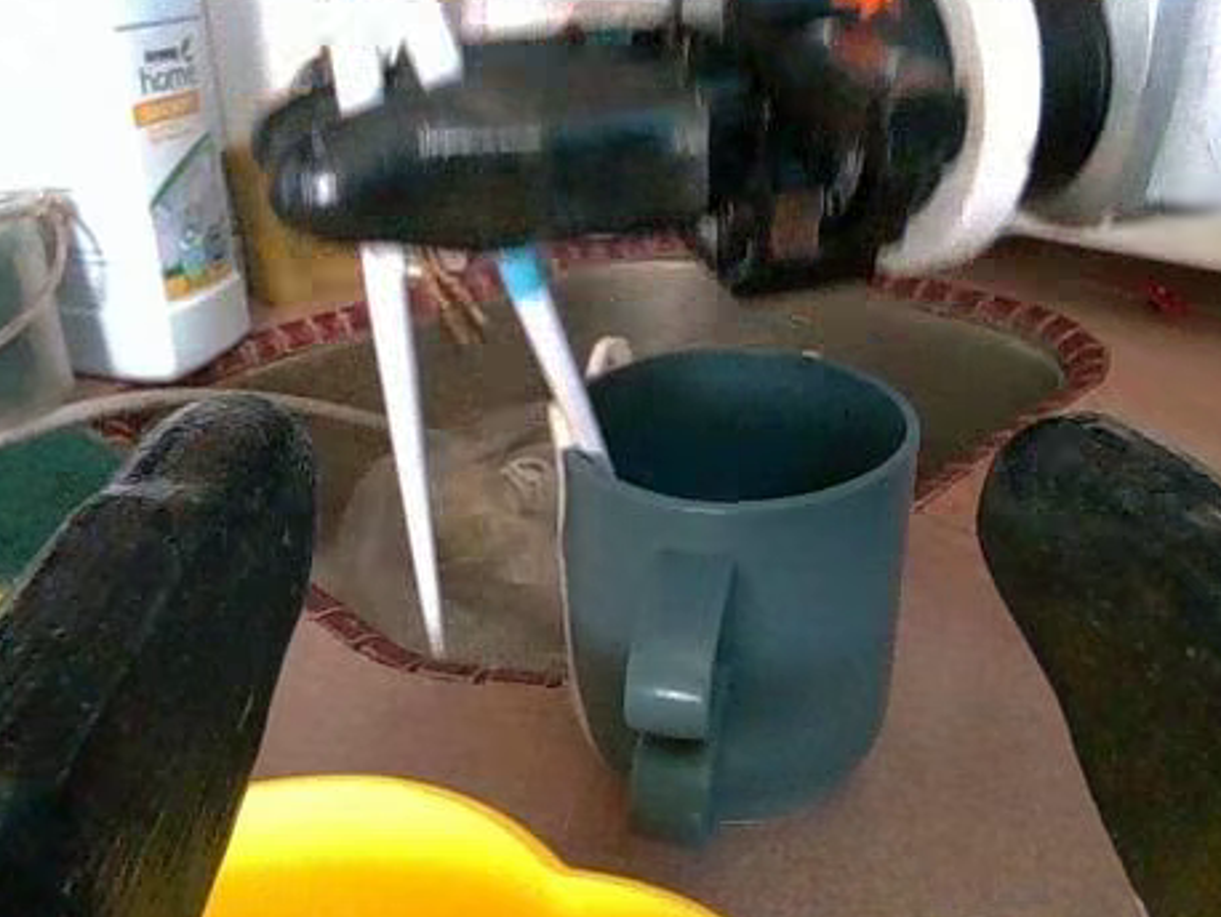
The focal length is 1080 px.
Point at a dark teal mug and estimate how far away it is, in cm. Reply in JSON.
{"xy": [745, 577], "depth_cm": 21.2}
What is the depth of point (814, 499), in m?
0.208
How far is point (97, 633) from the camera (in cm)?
6.4
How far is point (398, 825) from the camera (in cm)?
17.9
